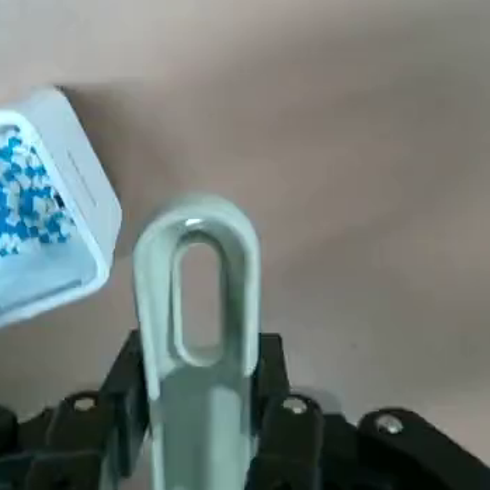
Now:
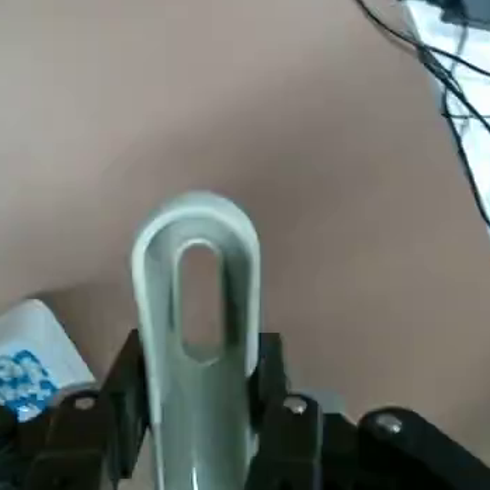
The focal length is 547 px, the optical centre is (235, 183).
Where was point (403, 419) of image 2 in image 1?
on the gripper
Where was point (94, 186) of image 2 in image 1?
out of view
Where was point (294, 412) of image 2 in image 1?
on the gripper
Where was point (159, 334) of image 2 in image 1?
moved
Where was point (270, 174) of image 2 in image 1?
out of view
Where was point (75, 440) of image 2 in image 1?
on the gripper
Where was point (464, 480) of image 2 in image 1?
on the gripper
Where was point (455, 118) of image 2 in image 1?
out of view
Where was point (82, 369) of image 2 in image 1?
[95, 169]
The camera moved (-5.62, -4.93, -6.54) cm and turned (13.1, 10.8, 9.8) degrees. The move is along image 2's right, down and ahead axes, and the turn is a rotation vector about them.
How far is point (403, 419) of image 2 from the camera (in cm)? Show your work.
Match in image 1: it moves with the camera, so can't triangulate
Depth ≈ 10.1 cm
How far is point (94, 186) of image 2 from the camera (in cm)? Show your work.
Match in image 1: out of view, so can't triangulate
Depth ≈ 51.1 cm
